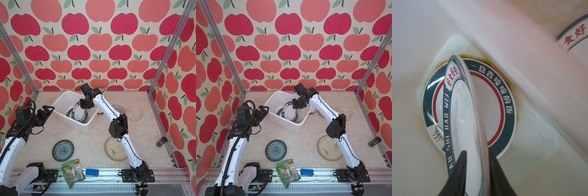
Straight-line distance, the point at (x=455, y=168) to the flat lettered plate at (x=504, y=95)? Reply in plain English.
The straight-line distance between the point at (x=455, y=168) and the flat lettered plate at (x=504, y=95) is 126 mm.
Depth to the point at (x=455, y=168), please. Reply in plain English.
The distance between the lens and the point at (x=455, y=168) is 71 mm.
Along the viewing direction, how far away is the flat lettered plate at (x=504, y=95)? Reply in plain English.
Relative to the camera, the flat lettered plate at (x=504, y=95) sits at a depth of 179 mm.
